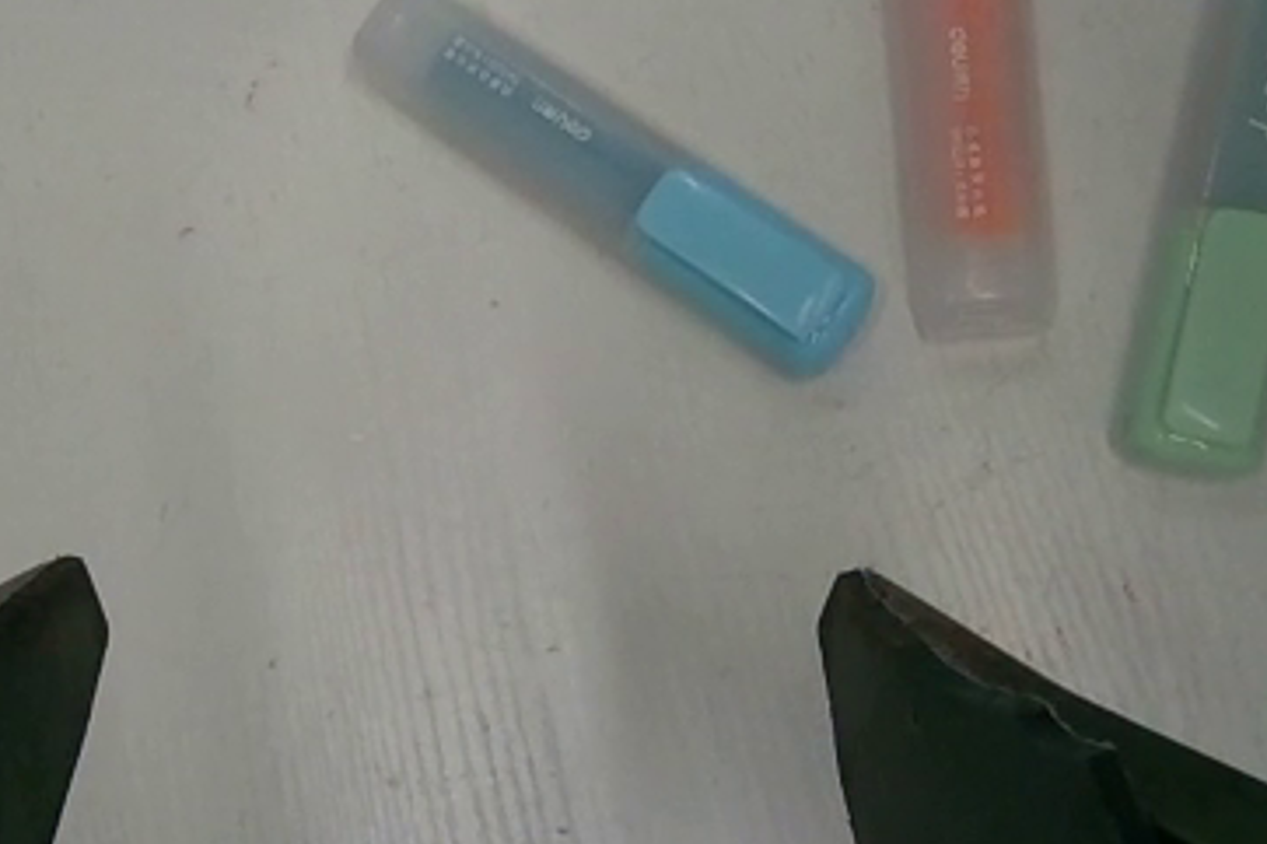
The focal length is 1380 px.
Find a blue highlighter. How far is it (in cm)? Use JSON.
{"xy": [603, 222], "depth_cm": 27.0}
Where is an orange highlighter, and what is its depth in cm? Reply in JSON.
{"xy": [957, 29], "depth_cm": 25.2}
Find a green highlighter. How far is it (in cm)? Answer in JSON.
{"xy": [1244, 152], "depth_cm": 24.0}
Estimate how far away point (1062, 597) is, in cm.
25.0
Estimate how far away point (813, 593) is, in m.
0.260
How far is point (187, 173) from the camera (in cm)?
30.2
